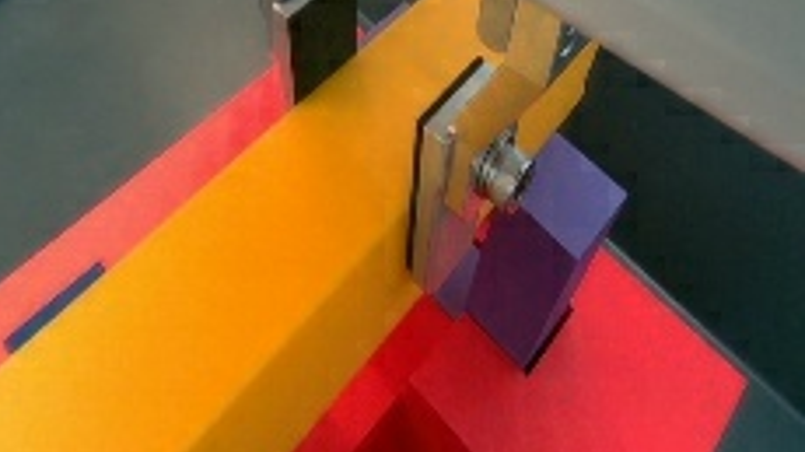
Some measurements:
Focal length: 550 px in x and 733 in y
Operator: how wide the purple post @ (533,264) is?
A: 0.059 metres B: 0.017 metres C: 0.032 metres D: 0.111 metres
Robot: C: 0.032 metres
